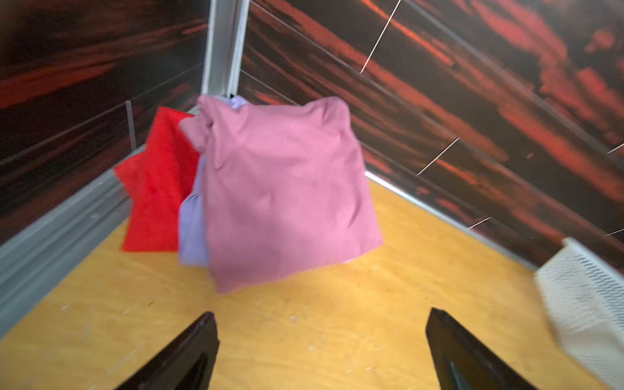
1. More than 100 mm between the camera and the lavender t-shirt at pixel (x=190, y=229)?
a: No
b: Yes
b
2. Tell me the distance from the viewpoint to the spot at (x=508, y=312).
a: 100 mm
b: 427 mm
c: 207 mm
b
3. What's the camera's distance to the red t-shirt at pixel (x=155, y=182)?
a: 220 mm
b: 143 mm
a
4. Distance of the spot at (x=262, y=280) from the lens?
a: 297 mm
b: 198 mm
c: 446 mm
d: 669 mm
b
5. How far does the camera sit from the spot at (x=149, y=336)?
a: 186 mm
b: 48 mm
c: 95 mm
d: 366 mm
a
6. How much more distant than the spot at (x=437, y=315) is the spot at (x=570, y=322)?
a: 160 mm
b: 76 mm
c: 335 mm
c
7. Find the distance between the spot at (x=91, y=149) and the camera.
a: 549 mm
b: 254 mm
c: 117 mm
b
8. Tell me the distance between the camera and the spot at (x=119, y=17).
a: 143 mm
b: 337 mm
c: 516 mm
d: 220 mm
d
